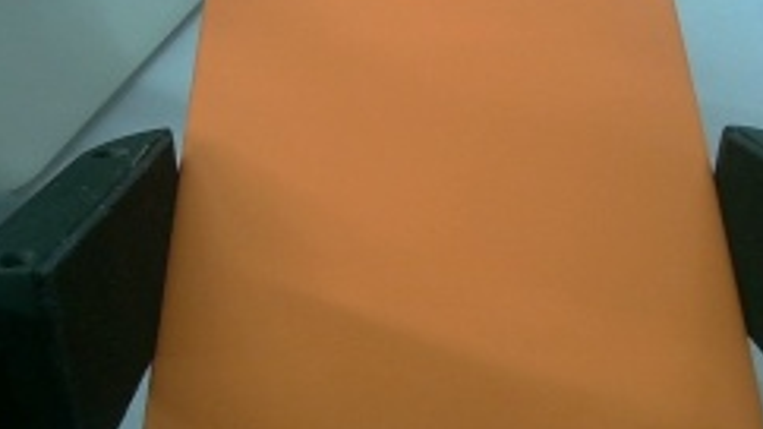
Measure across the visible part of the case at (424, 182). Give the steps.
Physical span ≈ 6.8 cm
Opposite edges: (181, 182), (710, 182)
Apparent span = 710 - 181 = 529 px
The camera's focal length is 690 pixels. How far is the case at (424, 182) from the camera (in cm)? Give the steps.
Depth = focal length * physical span / apparent span = 690 * 6.8 / 529 = 8.9 cm
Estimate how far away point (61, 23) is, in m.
0.25
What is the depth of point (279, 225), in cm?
8.6
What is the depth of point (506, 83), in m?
0.09
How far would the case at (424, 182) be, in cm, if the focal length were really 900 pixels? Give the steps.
Depth = focal length * physical span / apparent span = 900 * 6.8 / 529 = 11.6 cm
